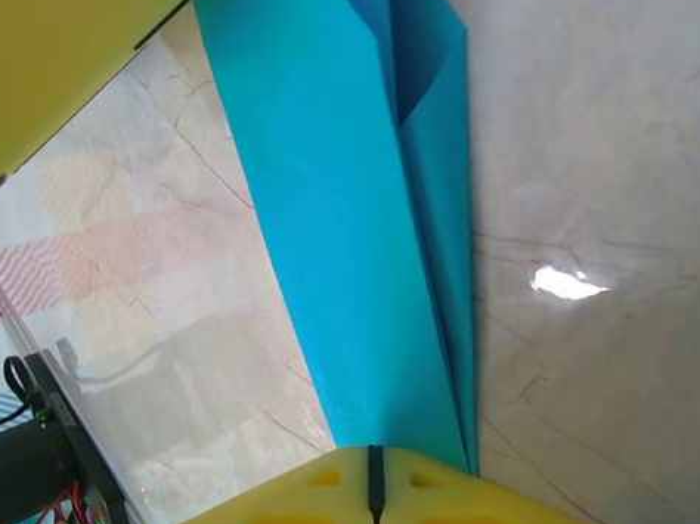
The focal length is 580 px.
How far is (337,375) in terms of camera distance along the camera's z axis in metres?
0.096

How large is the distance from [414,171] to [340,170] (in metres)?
0.013

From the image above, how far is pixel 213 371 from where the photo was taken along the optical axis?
5.94 inches

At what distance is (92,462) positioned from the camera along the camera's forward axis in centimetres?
36.6

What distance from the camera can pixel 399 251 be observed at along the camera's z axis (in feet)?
0.238

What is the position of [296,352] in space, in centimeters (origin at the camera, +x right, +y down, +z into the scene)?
(-1.0, 1.7, 11.0)

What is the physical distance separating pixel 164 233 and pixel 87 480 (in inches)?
11.54

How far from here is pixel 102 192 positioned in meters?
0.184

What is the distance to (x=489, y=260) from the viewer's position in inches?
2.57

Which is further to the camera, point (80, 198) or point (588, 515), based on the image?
point (80, 198)

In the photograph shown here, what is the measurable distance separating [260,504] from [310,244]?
37 mm

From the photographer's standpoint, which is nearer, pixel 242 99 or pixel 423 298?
pixel 423 298

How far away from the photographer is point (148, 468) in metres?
0.258

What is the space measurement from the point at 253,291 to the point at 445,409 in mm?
54

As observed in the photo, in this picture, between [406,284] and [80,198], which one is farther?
[80,198]

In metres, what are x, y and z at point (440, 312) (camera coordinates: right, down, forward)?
(0.011, 0.006, 0.072)

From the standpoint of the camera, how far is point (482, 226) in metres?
0.065

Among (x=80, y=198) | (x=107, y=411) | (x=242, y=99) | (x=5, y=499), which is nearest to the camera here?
(x=242, y=99)

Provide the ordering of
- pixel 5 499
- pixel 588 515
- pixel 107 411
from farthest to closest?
pixel 5 499 → pixel 107 411 → pixel 588 515

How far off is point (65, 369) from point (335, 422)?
326mm

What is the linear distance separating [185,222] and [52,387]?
36.5 cm

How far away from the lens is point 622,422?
5.7 centimetres

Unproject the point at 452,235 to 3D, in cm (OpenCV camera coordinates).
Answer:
(1.2, -0.3, 6.6)
